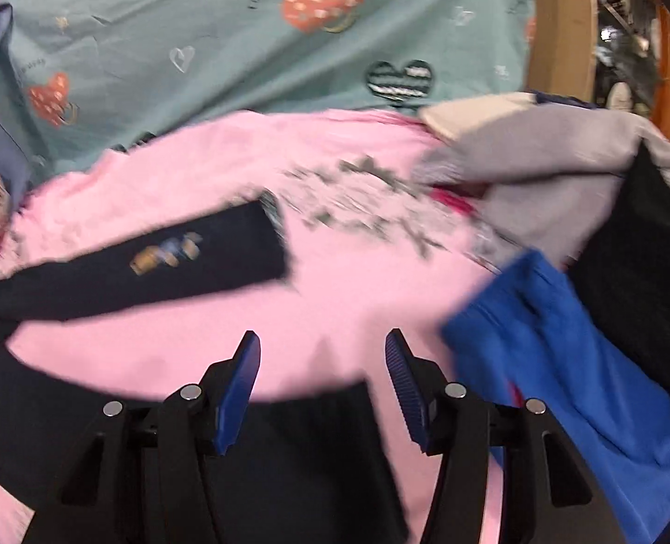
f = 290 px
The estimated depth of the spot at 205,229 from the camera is 11.1 inches.
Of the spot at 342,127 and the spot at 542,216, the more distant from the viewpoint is the spot at 342,127.
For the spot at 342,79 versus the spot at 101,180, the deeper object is the spot at 342,79.
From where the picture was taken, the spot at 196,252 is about 10.2 inches away.
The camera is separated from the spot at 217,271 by 9.7 inches.
